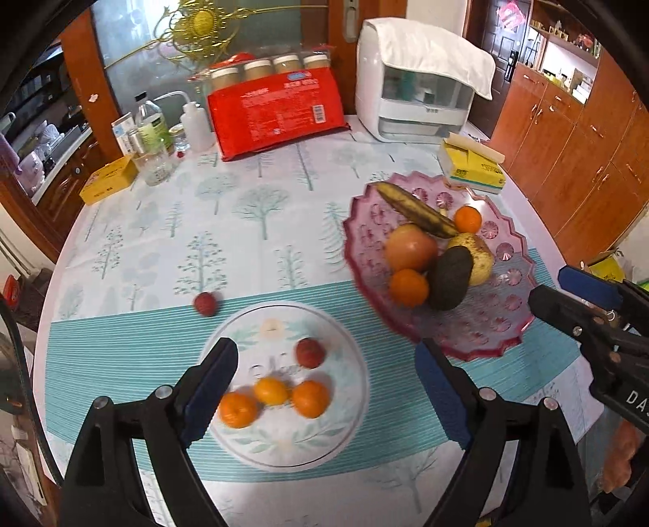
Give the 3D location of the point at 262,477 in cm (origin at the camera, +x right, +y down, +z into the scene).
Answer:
(-6.5, 21.8, 19.7)

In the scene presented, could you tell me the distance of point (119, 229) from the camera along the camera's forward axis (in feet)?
1.237

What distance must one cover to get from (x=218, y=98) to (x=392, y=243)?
415 millimetres

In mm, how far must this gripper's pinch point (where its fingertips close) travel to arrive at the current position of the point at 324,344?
154

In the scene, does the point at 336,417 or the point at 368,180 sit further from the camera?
the point at 368,180

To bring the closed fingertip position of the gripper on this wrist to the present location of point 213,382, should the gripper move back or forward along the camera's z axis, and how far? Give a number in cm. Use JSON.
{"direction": "back", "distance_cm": 4.7}

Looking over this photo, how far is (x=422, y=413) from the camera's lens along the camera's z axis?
0.767 feet

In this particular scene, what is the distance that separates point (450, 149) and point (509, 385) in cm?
43.9

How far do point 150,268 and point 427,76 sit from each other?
62.5 cm

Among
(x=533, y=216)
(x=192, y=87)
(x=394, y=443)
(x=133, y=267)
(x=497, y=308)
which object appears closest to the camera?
(x=394, y=443)

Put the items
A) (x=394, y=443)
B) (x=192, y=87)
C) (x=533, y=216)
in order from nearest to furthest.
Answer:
(x=394, y=443)
(x=192, y=87)
(x=533, y=216)

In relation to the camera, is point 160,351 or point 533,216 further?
point 533,216

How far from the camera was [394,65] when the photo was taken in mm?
304

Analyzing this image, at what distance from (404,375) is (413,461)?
105 millimetres

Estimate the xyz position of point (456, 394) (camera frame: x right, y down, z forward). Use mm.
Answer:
(46, 41, 69)

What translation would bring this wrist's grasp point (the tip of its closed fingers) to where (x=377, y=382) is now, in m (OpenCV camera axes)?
(0.061, 0.085, 0.125)

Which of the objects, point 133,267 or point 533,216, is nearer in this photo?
point 133,267

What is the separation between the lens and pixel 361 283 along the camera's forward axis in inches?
9.38

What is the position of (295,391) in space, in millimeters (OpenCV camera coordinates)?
(-26, 114, 225)

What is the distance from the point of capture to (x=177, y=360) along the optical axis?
0.857ft

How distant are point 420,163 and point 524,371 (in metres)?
0.434

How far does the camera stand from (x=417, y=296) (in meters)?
0.254

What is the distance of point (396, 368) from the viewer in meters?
0.263

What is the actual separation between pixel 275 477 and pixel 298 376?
124 mm

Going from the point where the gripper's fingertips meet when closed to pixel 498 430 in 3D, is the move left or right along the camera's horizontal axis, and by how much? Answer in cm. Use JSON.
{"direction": "right", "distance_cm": 5.3}

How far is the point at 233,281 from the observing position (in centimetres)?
31.9

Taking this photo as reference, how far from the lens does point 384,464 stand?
0.206m
